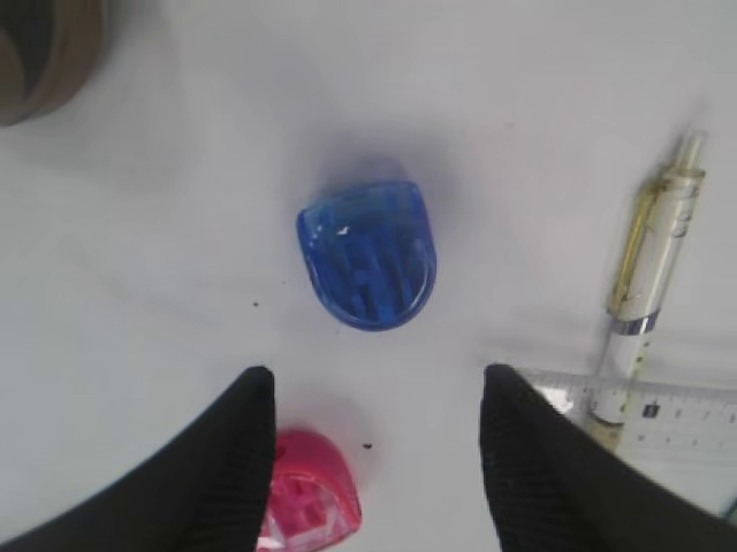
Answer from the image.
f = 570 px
the blue pencil sharpener at pixel 366,244 offset from fingertips ... Left by 0.1 inches, up by 0.8 inches, forward by 1.7 inches.
